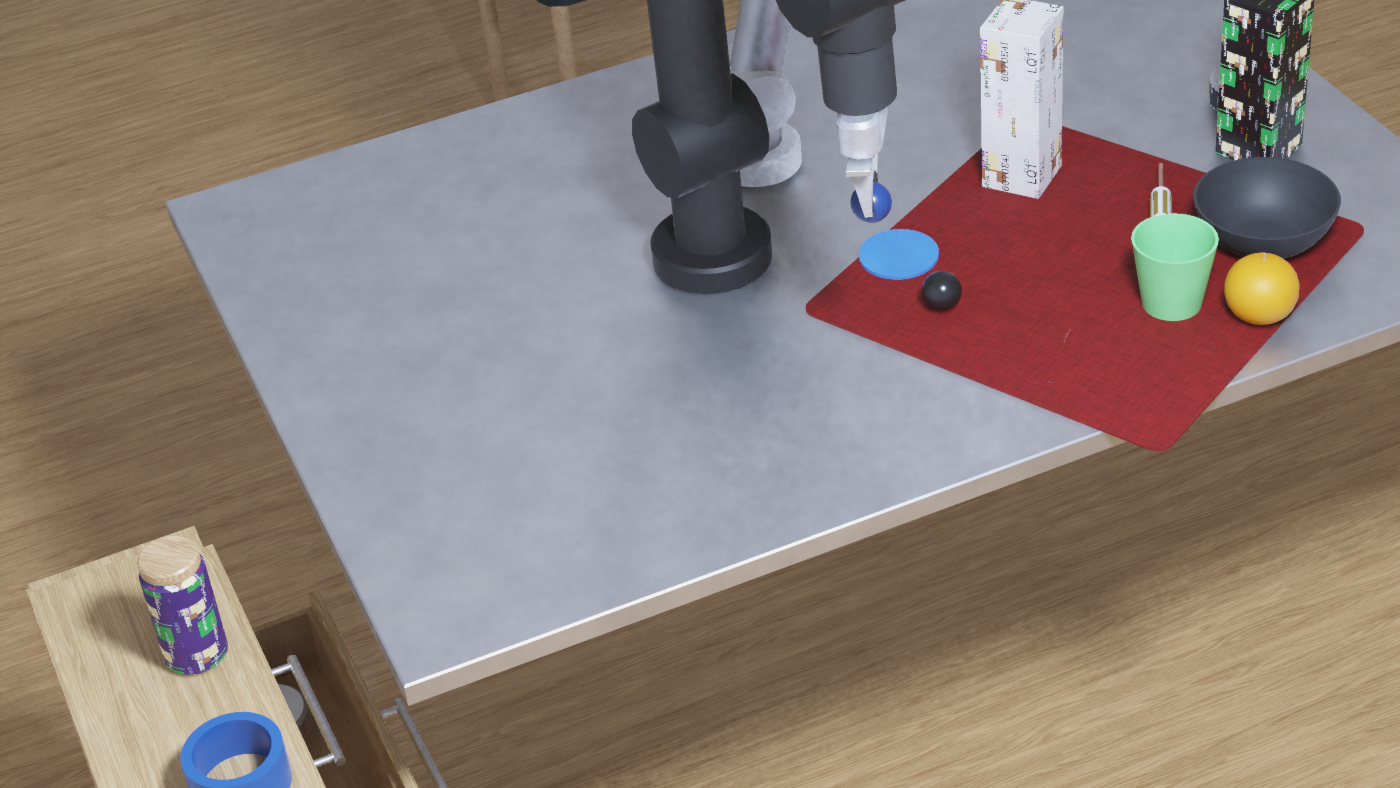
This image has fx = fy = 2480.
Need depth of the spot at pixel 902,230 from the camera. (Unit: cm)
276cm

Guess how far the box at 1021,96 is from the lens. (Unit: cm)
271cm

what depth is the cup at 1173,264 at
(Unit: cm)
254cm

From where this photo was taken, how far away is the spot at pixel 1233,246, in cm?
263cm

Give the depth of the ball at 941,290 relative to the camera. (Unit: cm)
262cm

need distance the box at 1021,96 to the coaster at 898,254
(Unit: cm)
22cm

depth of the coaster at 898,254
(Unit: cm)
272cm

Between the spot at pixel 755,113 and the ball at 941,290, how far is it, in cm?
27cm

